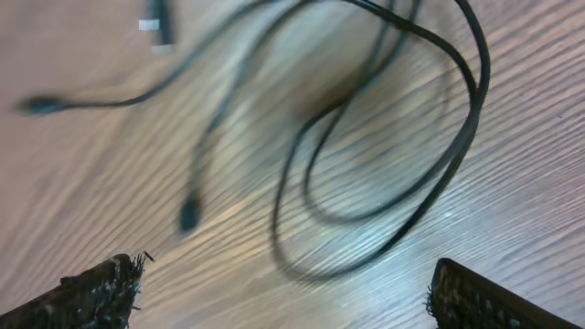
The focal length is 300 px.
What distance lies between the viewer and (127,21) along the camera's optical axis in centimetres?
21.1

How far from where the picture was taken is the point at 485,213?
233 mm

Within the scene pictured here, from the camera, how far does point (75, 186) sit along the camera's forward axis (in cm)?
26.7

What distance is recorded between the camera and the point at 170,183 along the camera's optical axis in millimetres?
254

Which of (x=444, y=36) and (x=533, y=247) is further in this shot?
(x=533, y=247)

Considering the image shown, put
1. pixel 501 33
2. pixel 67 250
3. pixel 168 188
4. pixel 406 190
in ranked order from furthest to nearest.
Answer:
pixel 67 250 > pixel 168 188 > pixel 406 190 > pixel 501 33

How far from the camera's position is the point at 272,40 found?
20.5 centimetres

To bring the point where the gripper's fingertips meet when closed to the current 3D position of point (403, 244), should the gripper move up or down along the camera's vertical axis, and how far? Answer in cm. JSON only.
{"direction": "down", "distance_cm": 3.4}

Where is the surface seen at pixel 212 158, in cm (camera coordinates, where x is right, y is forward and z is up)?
(-6.3, 24.2, 0.4)

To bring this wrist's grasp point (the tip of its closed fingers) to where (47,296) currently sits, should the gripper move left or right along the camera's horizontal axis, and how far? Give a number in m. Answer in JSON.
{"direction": "left", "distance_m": 0.054}

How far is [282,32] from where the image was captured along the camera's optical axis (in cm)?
20.2

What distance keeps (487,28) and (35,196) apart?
0.40 meters

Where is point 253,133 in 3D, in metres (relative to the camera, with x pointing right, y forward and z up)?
(-0.028, 0.230, 0.023)

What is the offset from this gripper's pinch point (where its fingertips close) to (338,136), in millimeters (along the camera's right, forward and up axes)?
(37, 129, 55)

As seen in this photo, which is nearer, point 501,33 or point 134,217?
point 501,33

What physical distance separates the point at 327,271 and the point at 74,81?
10.39 inches

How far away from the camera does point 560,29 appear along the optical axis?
184 mm

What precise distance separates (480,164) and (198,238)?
0.792 ft

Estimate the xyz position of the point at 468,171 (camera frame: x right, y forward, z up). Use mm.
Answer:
(135, 222, -6)

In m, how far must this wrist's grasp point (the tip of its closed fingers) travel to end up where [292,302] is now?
0.22

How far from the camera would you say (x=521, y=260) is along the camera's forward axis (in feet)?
0.80

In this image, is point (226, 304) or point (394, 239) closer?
point (394, 239)

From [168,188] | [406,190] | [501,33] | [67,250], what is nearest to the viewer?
[501,33]

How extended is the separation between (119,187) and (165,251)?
74 mm

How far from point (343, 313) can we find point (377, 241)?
8.8 centimetres

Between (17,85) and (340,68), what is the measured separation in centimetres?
25.7

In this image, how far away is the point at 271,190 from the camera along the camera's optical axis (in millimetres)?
246
